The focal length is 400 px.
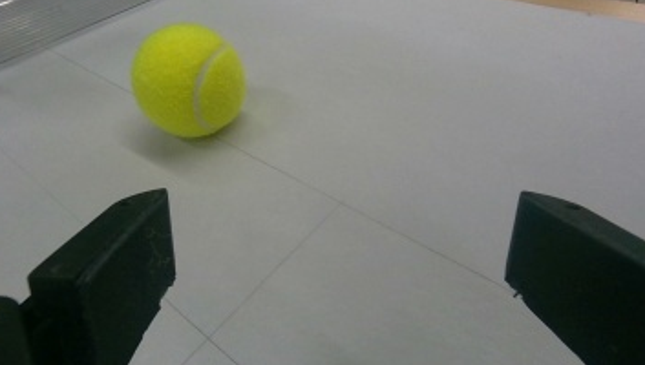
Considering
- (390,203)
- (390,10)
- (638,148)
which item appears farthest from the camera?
(390,10)

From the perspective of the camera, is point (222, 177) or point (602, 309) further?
point (222, 177)

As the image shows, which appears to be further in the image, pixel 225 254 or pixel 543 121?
pixel 543 121

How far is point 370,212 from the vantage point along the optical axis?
0.205 metres

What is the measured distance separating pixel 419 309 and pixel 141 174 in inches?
6.75

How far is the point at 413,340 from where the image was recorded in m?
0.157

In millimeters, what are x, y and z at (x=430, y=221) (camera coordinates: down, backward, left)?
(20, -199, -53)

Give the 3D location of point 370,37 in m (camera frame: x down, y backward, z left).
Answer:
(-0.123, -0.341, -0.040)

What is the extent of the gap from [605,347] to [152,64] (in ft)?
0.720

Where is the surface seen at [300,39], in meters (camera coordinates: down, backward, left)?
(-0.124, -0.345, 0.019)

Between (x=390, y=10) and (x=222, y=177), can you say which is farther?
(x=390, y=10)

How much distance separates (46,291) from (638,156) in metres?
0.277

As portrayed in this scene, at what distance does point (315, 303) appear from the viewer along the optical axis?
169 mm

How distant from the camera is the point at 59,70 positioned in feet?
1.074

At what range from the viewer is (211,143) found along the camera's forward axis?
9.83 inches

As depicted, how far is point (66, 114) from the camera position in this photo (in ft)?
0.920

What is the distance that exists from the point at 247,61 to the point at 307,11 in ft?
0.336

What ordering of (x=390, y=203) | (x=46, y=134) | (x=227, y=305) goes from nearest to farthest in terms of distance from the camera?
(x=227, y=305)
(x=390, y=203)
(x=46, y=134)

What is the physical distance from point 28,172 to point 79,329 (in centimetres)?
23.2

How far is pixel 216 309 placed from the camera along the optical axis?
169mm

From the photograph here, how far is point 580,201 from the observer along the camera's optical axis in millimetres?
206

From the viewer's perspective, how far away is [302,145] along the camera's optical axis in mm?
244

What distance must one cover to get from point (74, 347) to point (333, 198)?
0.527 feet
